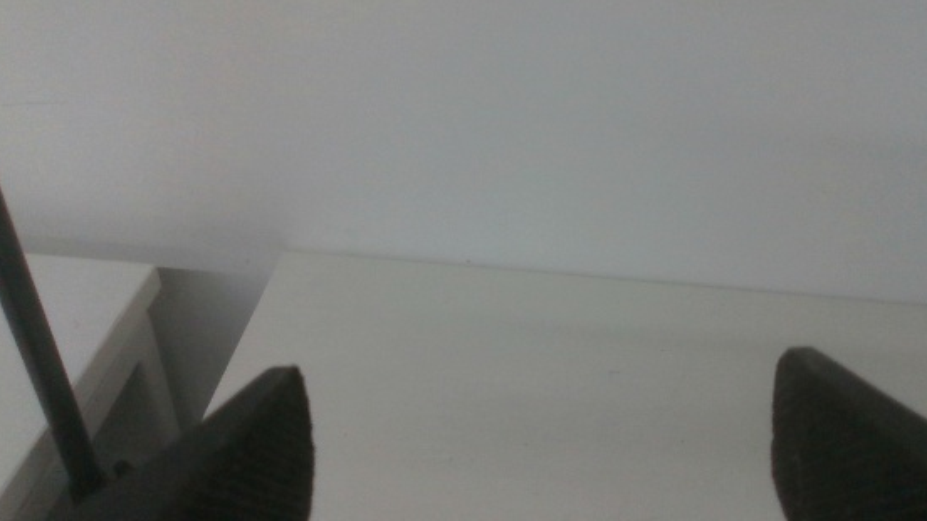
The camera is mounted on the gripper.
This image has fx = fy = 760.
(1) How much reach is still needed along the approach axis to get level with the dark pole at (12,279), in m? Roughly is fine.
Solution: 0.29 m
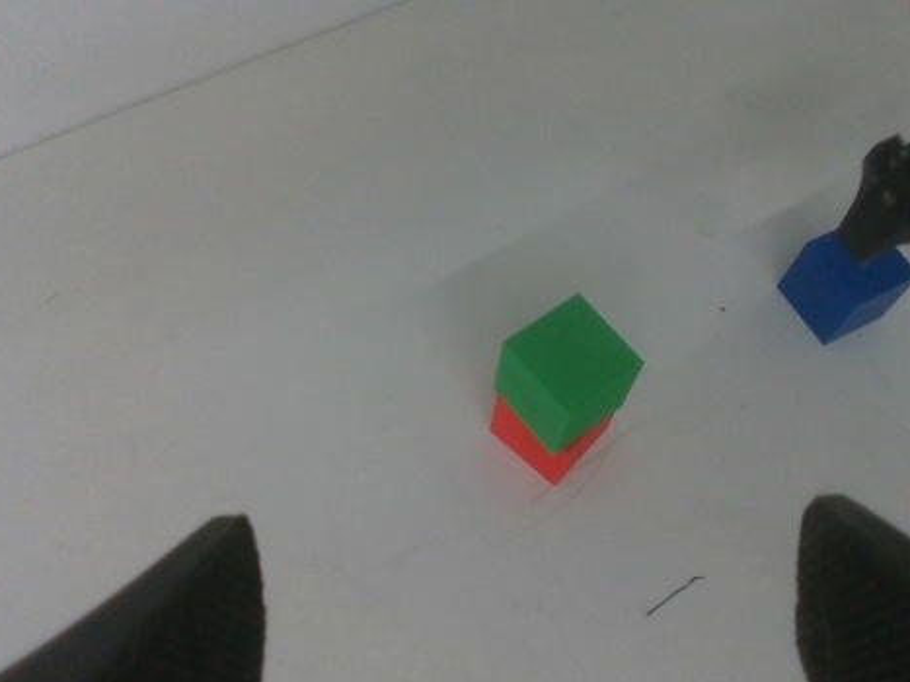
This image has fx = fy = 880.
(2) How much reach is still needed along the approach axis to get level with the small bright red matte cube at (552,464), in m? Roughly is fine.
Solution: 0.32 m
